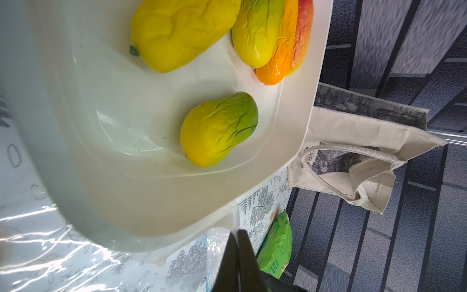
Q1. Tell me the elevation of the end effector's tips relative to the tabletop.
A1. 111 mm

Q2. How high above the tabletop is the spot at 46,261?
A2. 0 mm

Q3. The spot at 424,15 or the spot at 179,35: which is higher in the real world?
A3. the spot at 424,15

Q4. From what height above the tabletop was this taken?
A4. 150 mm

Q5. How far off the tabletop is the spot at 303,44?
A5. 56 mm

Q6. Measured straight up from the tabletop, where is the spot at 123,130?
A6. 0 mm

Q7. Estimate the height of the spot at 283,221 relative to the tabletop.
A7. 36 mm

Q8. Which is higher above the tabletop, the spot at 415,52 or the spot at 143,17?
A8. the spot at 415,52

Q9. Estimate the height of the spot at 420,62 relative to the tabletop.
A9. 253 mm

